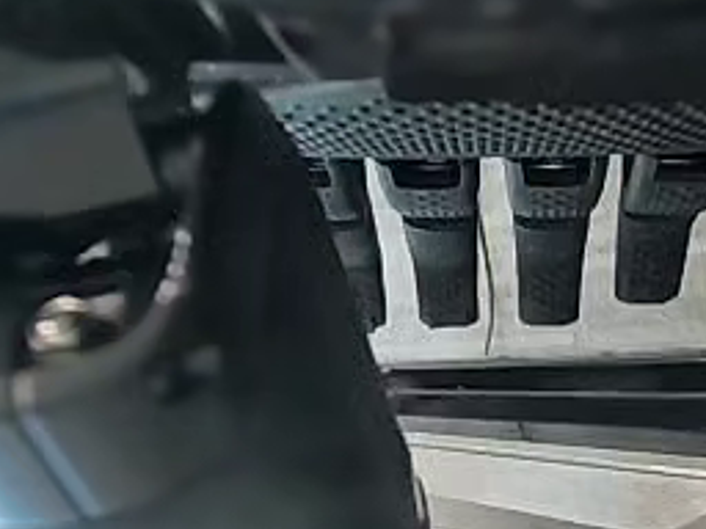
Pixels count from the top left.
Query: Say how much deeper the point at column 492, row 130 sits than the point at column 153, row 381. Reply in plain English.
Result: Looks like 3.0 cm.
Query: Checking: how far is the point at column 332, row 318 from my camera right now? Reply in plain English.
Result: That's 5.8 cm.
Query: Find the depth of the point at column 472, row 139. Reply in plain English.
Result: The depth is 8.2 cm.
